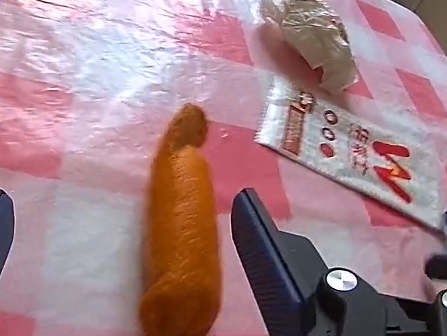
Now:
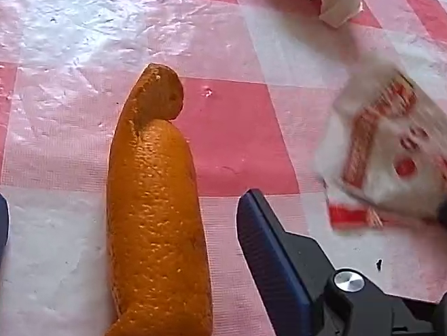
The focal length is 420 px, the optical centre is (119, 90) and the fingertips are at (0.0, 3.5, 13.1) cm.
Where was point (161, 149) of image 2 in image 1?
[192, 165]
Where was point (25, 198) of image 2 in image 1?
[76, 193]
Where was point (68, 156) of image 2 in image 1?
[112, 167]
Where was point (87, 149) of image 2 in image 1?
[128, 163]
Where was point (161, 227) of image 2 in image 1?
[190, 218]
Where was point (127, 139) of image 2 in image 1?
[166, 155]
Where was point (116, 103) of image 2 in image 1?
[152, 132]
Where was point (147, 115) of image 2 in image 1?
[182, 140]
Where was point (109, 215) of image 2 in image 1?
[147, 212]
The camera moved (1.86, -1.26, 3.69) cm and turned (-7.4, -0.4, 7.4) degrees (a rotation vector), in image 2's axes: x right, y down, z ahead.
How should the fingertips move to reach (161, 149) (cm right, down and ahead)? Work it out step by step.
Match in image 1: (192, 165)
Lens distortion: small
With the camera's turn undone = (192, 165) rotated by (7.4, 0.4, -7.4) degrees = (200, 100)
Disparity in y = 100 - 149 = -49 px
Pixels from centre = 100 - 90 = 10 px
Depth = (focal length * move down - pixels from centre * move ahead) / disparity = (420 * (-1.26) - 10 * 3.69) / (-49) = (-529.2 - 36.9) / (-49) = -566.1 / (-49) = 11.6 cm
Right of the camera = (x - centre x) * depth / focal length = (161 - 119) * 11.6 / 420 = 1.2 cm
Down from the camera = (y - centre y) * depth / focal length = (149 - 90) * 11.6 / 420 = 1.6 cm
Offset = (right, down, depth) - fingertips = (1.2, 1.6, 11.6) - (0.0, 3.5, 13.1) = (1.2, -1.9, -1.5) cm
Between the fingers? no
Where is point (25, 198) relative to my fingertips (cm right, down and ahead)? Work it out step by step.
Match in image 1: (76, 193)
Lens distortion: small
With the camera's turn undone = (76, 193) rotated by (7.4, 0.4, -7.4) degrees = (90, 141)
Disparity in x = 90 - 25 = 65 px
Pixels from centre = 90 - 119 = -29 px
Depth = (focal length * move right - pixels from centre * move ahead) / disparity = (420 * 1.86 - (-29) * 3.69) / 65 = (781.2 - (-107.01)) / 65 = 888.21 / 65 = 13.7 cm
Right of the camera ≈ -3.2 cm
Down from the camera ≈ 3.7 cm
Offset = (right, down, depth) - fingertips = (-3.2, 3.7, 13.7) - (0.0, 3.5, 13.1) = (-3.2, 0.2, 0.6) cm
Between the fingers? maybe
